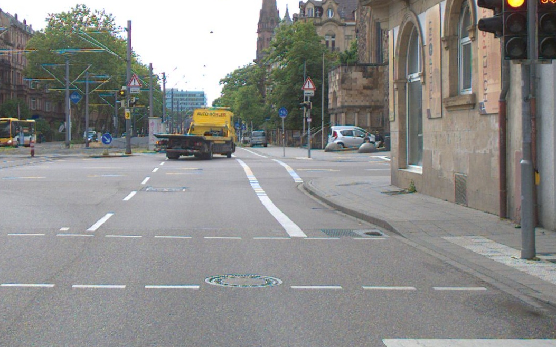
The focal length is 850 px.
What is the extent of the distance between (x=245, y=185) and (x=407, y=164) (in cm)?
494

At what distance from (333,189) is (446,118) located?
17.4 feet

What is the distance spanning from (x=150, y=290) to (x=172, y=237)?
4.03 m

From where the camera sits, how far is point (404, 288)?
828 centimetres

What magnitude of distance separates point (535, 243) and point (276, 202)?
8.67 metres

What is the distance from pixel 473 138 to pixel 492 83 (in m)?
1.37

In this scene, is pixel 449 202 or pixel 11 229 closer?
pixel 11 229

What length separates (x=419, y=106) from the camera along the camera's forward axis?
21.4 m

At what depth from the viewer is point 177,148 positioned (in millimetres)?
41495

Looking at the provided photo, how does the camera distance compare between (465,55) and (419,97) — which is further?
(419,97)

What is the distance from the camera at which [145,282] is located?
8.32m

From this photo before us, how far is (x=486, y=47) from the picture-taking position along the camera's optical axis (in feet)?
48.4

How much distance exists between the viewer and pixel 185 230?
13.0 m

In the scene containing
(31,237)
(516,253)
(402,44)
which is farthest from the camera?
(402,44)

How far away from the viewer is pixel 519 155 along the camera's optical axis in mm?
13420

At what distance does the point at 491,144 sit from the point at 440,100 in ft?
10.3

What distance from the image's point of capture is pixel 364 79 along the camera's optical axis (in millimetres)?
72580

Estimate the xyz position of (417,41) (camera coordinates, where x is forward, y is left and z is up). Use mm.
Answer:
(20767, -3362, 3045)

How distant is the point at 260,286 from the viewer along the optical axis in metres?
8.35

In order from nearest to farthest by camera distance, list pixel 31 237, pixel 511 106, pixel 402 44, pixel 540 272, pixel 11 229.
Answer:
pixel 540 272 → pixel 31 237 → pixel 11 229 → pixel 511 106 → pixel 402 44

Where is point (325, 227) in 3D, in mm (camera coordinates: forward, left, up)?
(13756, -754, -809)

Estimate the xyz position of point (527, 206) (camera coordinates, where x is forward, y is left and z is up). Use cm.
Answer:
(1319, -375, -47)

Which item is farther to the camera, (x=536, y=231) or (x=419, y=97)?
(x=419, y=97)
